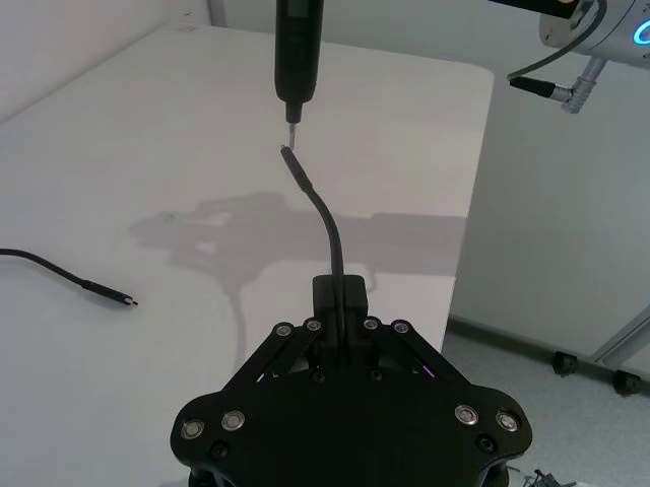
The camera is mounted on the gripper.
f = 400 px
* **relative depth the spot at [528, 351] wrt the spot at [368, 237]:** 95.8 centimeters
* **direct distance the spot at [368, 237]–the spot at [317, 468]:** 26.6 centimeters
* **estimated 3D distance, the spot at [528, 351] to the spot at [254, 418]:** 142.1 centimeters
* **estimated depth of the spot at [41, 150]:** 42.2 centimeters
